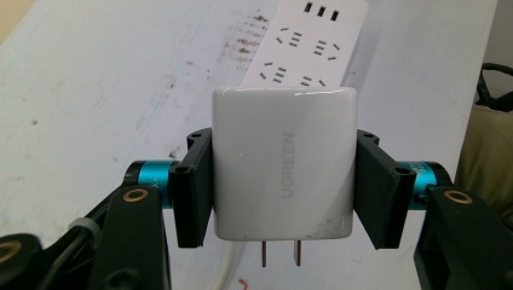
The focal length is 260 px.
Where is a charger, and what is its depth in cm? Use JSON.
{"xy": [283, 128], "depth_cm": 8.9}
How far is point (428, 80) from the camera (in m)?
0.271
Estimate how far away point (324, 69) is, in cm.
24.6
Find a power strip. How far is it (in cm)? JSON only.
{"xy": [301, 57], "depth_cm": 25.0}
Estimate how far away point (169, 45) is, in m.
0.292
